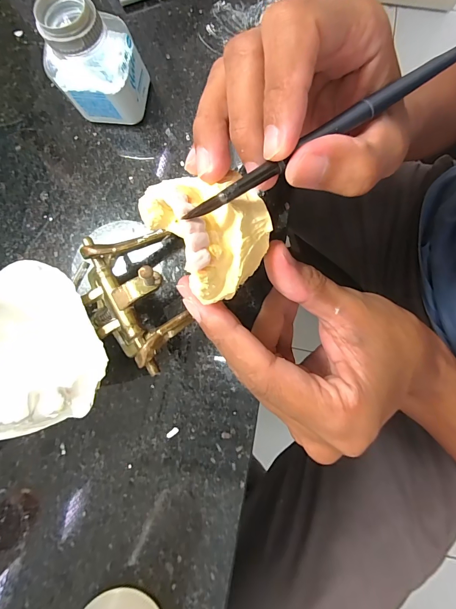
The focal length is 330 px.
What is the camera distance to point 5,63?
0.21 meters

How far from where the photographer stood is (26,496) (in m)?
0.20

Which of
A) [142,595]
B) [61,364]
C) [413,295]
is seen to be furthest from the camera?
[413,295]

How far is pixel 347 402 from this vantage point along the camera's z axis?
5.61 inches

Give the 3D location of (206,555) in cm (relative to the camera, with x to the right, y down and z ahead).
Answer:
(-0.9, 11.9, 19.6)

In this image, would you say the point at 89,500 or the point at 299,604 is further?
the point at 299,604

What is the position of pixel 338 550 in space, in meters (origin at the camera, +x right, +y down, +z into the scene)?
(0.098, 0.200, 0.329)

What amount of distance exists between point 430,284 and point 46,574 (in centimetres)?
39.7

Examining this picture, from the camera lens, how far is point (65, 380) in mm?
154

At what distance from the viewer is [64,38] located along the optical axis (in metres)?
0.14

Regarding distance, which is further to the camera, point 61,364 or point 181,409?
point 181,409

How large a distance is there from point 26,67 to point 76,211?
0.382 feet

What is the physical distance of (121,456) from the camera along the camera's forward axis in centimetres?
20.0

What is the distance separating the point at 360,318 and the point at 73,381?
0.13 m

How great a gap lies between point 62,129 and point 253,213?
0.17 meters

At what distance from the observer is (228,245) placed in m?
0.12

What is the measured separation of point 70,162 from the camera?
204 mm

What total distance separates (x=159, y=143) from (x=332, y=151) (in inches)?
5.34

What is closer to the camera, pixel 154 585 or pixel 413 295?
pixel 154 585

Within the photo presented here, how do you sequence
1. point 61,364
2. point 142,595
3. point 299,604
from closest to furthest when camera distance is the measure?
point 61,364 < point 142,595 < point 299,604

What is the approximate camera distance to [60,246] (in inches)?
8.04

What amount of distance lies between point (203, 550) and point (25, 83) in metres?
0.30

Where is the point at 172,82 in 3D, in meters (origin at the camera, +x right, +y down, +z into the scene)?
(-0.038, -0.153, 0.198)
